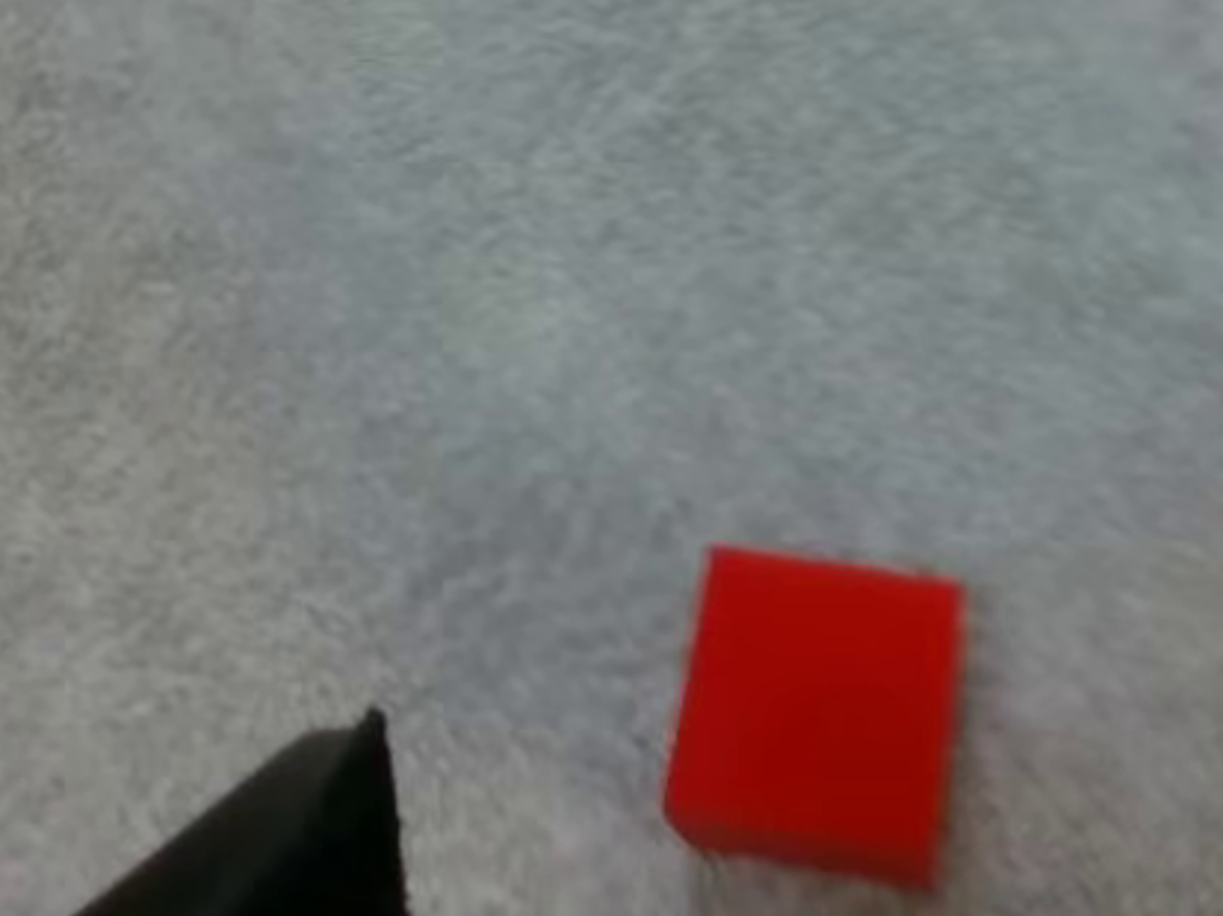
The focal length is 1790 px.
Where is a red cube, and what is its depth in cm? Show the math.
Position in the image: (810, 760)
Edge pixels: (687, 692), (952, 736)
Size in the image = sqrt((952 - 687)^2 + (736 - 692)^2) = 269 px
Actual size ≈ 3.9 cm
Distance = focal length * actual size / size in the image = 1790 * 3.9 / 269 = 26.0 cm
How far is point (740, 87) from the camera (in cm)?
34.7
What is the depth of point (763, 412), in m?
0.319
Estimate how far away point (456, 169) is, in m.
0.343
